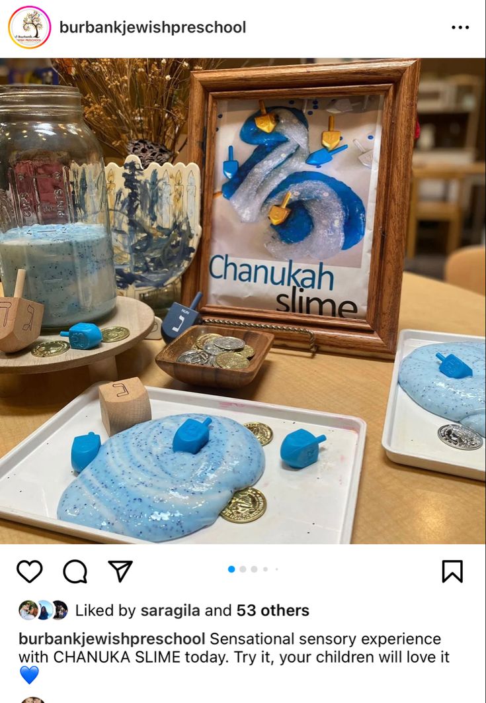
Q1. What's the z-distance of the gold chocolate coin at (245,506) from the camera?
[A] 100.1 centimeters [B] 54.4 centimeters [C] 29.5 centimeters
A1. B

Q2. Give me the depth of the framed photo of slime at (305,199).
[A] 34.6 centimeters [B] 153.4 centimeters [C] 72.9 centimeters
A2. C

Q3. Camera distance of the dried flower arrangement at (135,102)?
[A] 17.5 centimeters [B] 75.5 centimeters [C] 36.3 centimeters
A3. B

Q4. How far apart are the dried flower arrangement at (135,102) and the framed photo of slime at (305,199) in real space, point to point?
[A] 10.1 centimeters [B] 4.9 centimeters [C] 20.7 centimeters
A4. C

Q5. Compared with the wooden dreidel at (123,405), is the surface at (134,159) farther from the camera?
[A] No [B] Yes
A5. B

